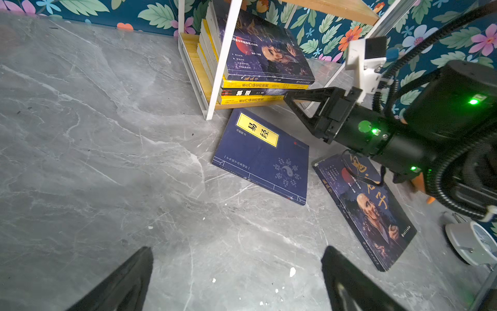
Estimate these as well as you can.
If y coordinates were measured upward from the bottom edge of the photo, which of the dark paperback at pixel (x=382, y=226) or the navy book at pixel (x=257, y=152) would have the smaller y? The dark paperback
Is a leftward move in the image the correct choice for getting from the dark paperback to the navy book? Yes
Would someone who claims the dark paperback lies right of the image centre be mistaken? No
